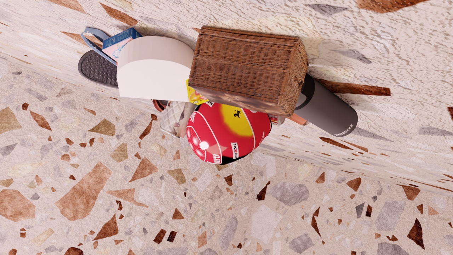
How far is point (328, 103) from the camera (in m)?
0.68
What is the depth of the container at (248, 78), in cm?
59.3
